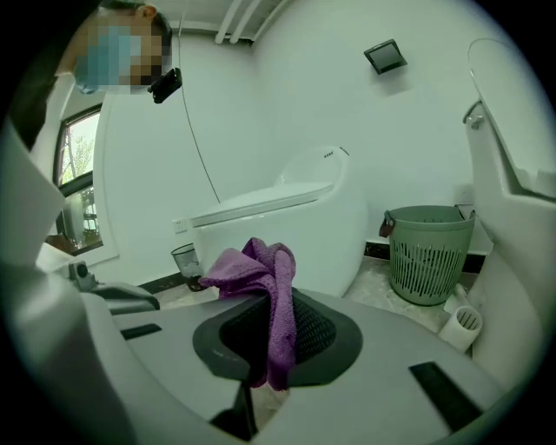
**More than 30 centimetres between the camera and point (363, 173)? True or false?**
true

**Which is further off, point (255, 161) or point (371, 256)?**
Point (255, 161), I'd say.

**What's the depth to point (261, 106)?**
Its depth is about 109.7 centimetres.

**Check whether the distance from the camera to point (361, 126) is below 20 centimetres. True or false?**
false

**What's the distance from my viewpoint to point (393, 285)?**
Maybe 41.0 centimetres.

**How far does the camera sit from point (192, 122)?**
I'd say 77.9 centimetres.

